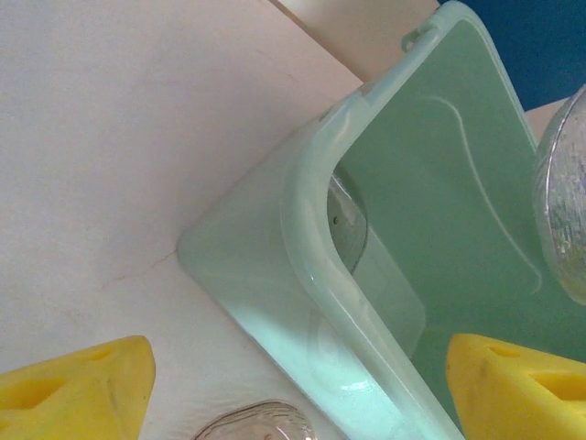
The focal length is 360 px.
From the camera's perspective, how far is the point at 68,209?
0.248 meters

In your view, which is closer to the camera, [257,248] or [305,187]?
[305,187]

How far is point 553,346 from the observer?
369 millimetres

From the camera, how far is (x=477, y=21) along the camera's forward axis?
253mm

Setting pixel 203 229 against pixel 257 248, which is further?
pixel 203 229

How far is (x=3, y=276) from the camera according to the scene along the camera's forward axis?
0.221m

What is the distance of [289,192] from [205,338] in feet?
0.673

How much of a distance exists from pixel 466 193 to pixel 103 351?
1.163 feet

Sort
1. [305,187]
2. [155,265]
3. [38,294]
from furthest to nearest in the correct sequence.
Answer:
[155,265]
[38,294]
[305,187]

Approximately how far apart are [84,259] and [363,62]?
392mm

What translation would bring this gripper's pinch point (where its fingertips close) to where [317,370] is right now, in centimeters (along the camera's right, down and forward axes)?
(1.6, 7.7, 17.2)

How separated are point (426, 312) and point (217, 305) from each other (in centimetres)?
30.9

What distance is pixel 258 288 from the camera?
0.218m

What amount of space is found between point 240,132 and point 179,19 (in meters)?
0.112

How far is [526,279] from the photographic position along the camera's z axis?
392 mm

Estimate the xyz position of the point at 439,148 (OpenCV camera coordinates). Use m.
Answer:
(0.138, -0.066, 0.338)

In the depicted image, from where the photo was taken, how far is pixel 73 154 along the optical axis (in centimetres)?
25.4

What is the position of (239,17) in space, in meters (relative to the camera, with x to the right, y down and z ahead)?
(-0.055, -0.206, 0.366)

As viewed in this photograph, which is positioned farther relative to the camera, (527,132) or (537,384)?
(527,132)

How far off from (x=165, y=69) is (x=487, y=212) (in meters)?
0.334

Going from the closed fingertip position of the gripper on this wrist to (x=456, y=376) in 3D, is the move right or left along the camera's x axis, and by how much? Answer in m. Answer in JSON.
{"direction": "right", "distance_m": 0.039}

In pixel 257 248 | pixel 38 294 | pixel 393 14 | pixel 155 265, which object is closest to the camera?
pixel 257 248

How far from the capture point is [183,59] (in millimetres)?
320

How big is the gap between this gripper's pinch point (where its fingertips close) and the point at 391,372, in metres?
0.074

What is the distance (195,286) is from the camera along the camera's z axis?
11.67 inches

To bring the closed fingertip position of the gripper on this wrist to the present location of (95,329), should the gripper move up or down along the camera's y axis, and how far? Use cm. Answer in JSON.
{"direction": "down", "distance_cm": 4.1}

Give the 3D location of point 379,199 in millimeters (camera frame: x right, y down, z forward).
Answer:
(100, -23, 418)
